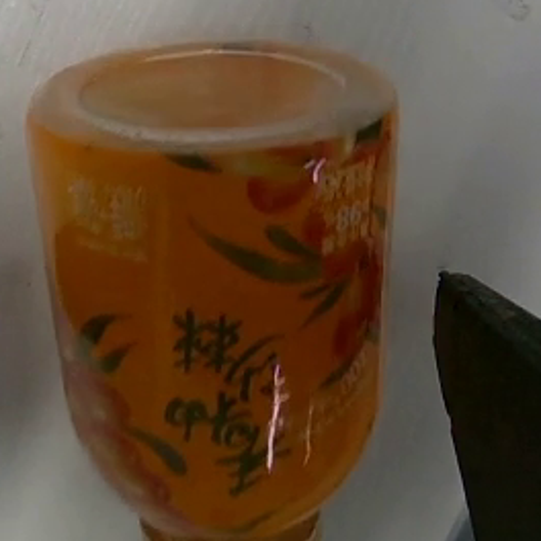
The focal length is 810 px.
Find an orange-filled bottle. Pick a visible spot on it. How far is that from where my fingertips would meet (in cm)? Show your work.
Where the fingertips would meet: pixel (207, 291), depth: about 14.9 cm
Orange-filled bottle: pixel (214, 177), depth: about 11.2 cm
Ahead = object depth - fingertip depth = 11.2 - 14.9 = -3.7 cm
Right of the fingertips: about 0.2 cm
Down from the fingertips: about -2.0 cm
Distance = sqrt(ahead^2 + right^2 + down^2) = sqrt((-3.7)^2 + 0.2^2 + (-2.0)^2) = 4.2 cm
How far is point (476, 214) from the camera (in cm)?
20.6
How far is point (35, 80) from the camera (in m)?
0.176
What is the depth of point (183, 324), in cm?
12.3
